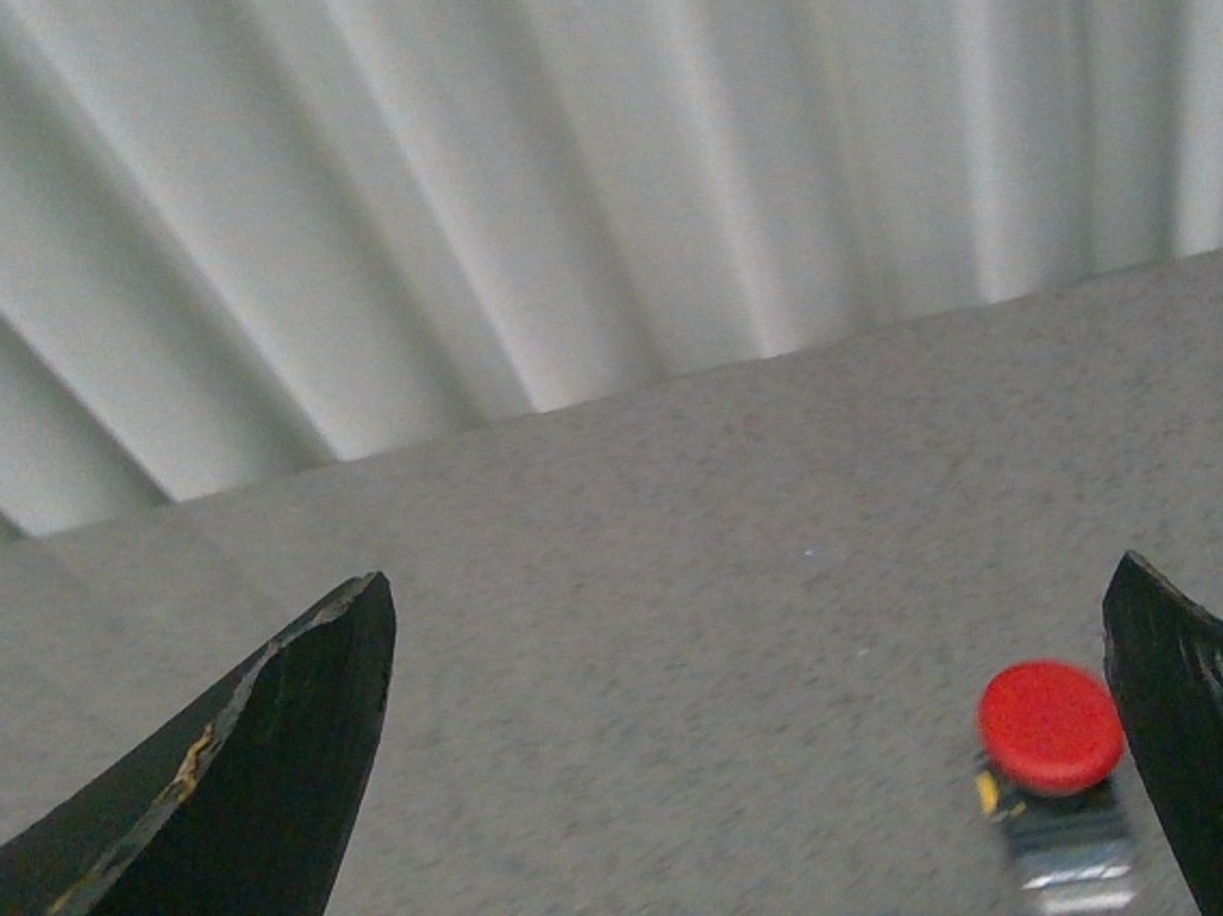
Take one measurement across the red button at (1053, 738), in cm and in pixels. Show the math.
Physical span ~ 3.8 cm
Opposite edges: (1027, 660), (1072, 795)
Span in pixels = sqrt((1072 - 1027)**2 + (795 - 660)**2) = 142 px
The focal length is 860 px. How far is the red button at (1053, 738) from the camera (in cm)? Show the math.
Distance = focal length * physical span / span in pixels = 860 * 3.8 / 142 = 23.0 cm
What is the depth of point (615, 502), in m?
0.508
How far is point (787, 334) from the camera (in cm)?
56.4
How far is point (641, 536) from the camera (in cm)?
47.6
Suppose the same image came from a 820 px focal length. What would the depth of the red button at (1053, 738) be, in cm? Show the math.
Distance = focal length * physical span / span in pixels = 820 * 3.8 / 142 = 21.9 cm
